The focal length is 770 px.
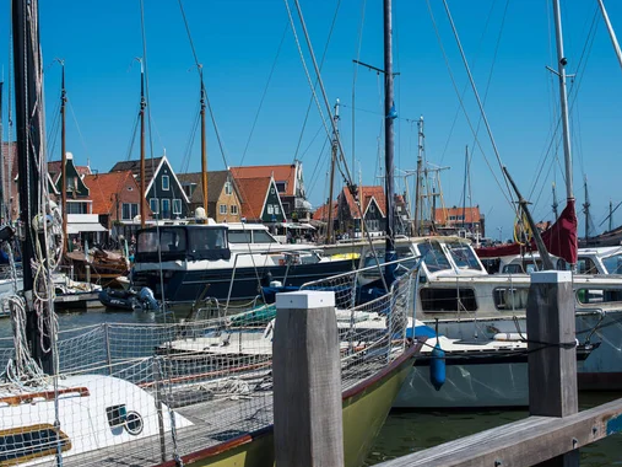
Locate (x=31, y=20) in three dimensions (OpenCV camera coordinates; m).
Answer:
(-2.71, -2.07, 7.52)

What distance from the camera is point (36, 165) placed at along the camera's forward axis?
295 inches

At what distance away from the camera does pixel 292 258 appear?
37993 mm

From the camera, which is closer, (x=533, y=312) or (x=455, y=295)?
(x=533, y=312)

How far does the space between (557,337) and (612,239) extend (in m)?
61.2

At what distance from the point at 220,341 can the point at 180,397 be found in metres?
3.60

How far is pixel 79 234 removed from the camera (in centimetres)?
6069

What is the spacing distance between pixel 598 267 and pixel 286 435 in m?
14.3

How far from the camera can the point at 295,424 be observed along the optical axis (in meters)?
5.43

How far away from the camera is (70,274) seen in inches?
1578

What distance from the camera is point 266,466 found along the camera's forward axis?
6.68 m

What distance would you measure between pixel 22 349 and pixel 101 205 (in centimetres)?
5840

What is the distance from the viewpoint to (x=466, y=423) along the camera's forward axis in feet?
43.4

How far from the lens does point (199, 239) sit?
3474cm

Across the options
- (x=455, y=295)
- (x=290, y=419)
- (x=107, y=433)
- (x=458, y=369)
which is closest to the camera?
(x=290, y=419)

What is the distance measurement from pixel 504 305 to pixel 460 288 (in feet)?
3.16

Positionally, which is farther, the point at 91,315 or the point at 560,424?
the point at 91,315

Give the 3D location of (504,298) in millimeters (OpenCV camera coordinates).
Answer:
(4010, 1333, 15909)

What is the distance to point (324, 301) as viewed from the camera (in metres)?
5.51

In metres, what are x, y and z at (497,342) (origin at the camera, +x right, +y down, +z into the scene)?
(3.44, 2.01, 14.21)

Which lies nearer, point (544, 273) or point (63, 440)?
point (63, 440)

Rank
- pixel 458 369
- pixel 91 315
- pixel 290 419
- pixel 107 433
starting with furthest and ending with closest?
pixel 91 315 > pixel 458 369 > pixel 107 433 > pixel 290 419

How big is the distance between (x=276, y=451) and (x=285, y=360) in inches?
26.8
